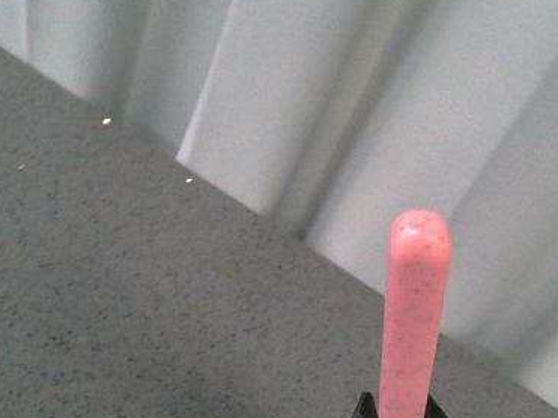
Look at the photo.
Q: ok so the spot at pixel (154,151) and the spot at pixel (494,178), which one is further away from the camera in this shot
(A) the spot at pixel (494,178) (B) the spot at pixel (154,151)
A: (B) the spot at pixel (154,151)
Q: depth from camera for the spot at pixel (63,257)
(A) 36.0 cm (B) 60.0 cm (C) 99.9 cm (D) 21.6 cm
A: (A) 36.0 cm
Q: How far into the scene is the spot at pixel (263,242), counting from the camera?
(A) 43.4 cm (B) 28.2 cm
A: (A) 43.4 cm
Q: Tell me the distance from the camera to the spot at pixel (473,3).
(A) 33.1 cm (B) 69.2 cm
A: (A) 33.1 cm
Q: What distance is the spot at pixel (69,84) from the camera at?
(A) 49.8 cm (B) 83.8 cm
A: (A) 49.8 cm
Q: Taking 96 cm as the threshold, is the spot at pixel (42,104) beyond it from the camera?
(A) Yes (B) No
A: (B) No
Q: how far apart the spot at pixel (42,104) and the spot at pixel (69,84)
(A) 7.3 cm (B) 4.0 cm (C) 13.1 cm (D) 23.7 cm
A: (B) 4.0 cm
